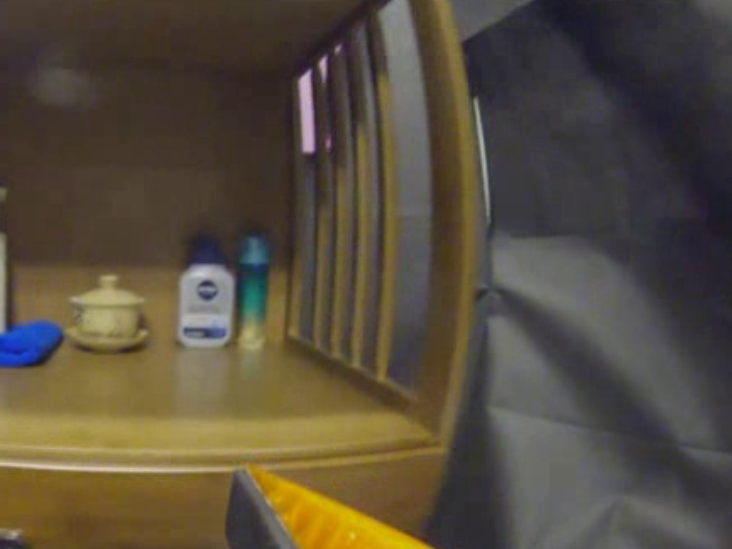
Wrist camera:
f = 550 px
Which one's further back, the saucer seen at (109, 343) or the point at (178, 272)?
the point at (178, 272)

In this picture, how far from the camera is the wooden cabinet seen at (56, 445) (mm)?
258mm

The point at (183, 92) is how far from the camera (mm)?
593mm

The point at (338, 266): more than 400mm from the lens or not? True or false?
true

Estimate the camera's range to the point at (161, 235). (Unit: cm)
59.2cm

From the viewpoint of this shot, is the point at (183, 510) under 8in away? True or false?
false

